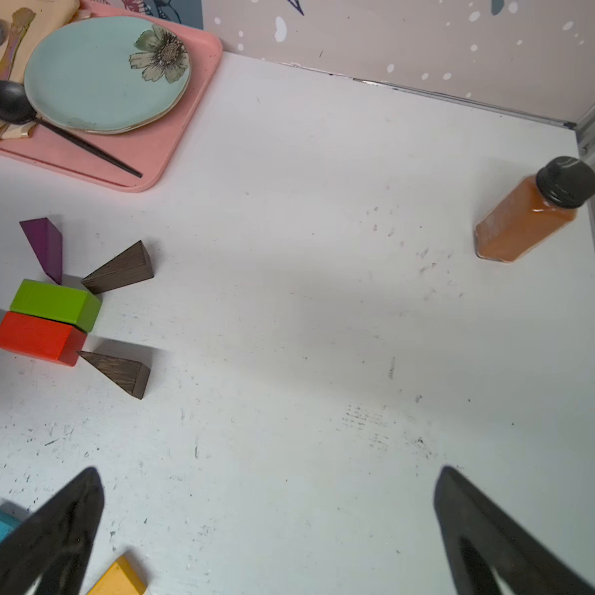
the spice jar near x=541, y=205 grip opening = 52 mm.
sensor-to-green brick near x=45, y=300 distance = 295 mm.
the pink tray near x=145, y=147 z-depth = 397 mm.
